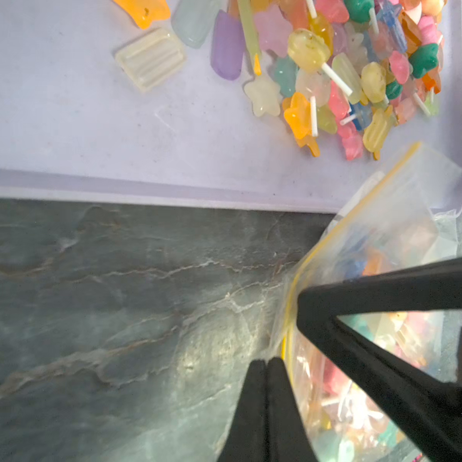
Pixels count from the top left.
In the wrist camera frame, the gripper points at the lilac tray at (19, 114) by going up.
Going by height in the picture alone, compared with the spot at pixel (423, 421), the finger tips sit higher.
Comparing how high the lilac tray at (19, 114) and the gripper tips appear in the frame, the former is higher.
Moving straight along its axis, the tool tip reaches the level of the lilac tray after 2.7 cm.
